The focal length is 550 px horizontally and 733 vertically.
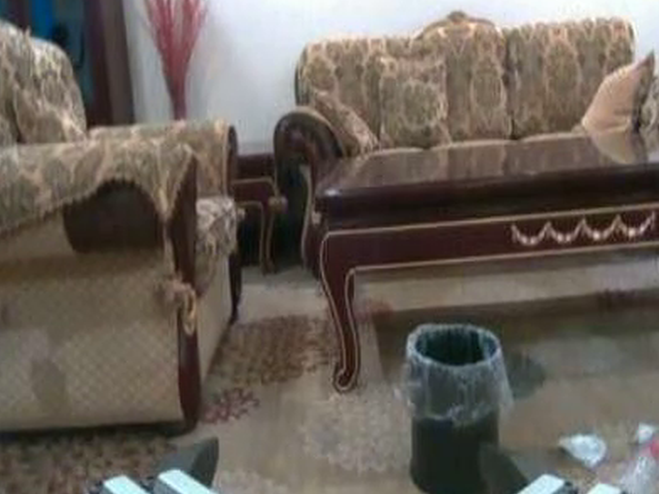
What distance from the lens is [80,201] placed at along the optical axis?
4.433ft

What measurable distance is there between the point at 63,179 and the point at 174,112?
2128 millimetres

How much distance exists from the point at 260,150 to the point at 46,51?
1.166 meters

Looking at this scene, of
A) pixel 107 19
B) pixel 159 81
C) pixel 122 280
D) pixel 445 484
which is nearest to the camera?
pixel 445 484

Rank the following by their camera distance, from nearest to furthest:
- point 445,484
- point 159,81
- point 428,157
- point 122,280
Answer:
point 445,484 < point 122,280 < point 428,157 < point 159,81

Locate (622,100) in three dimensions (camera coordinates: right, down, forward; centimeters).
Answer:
(156.9, -58.8, 293.4)

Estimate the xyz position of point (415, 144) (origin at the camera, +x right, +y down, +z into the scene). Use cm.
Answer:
(49.1, -44.4, 313.3)

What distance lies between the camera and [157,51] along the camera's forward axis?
354.7 cm

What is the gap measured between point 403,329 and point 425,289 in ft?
1.500

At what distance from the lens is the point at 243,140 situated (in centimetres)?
358.6

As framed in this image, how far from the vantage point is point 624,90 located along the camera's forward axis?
9.664ft

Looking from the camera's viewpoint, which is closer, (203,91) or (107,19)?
(107,19)

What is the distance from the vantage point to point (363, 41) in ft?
10.846

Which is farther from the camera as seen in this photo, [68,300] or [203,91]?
[203,91]

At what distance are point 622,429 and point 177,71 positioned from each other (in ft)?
9.409

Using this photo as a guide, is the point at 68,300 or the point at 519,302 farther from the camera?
the point at 519,302

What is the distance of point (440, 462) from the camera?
1258 mm

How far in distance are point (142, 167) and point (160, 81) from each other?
2395 mm

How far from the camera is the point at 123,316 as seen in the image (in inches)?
60.45

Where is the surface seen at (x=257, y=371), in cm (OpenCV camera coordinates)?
(-26.0, 33.3, 193.9)

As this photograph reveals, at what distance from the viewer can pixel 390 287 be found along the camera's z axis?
8.669 feet

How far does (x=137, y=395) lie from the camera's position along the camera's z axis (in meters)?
1.539

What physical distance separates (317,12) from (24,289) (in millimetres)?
2455
